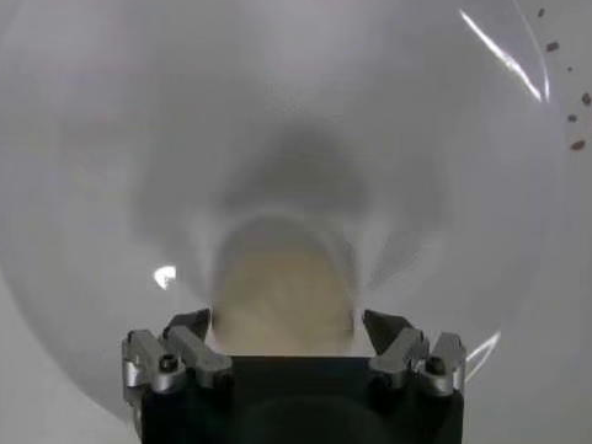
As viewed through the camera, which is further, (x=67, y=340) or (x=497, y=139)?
(x=497, y=139)

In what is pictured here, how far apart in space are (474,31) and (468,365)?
0.21 m

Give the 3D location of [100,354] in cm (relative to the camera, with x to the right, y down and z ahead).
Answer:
(-11.8, 8.0, 23.3)

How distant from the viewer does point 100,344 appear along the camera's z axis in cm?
23.3

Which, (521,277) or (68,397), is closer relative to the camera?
(68,397)

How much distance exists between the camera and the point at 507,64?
247 mm

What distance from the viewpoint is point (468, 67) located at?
0.811ft

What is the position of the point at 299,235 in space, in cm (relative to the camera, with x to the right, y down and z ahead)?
(0.2, 0.8, 24.6)

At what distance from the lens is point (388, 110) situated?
0.25 meters

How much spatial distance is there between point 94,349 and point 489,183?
0.863 ft

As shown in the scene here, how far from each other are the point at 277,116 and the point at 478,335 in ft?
0.63

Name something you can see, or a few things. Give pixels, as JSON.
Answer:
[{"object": "bun", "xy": [280, 297]}]

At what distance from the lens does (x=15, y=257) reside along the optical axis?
0.21 metres

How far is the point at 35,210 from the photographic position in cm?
21.6

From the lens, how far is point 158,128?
0.749 ft

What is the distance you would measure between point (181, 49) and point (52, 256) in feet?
0.46

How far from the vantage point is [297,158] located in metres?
0.24
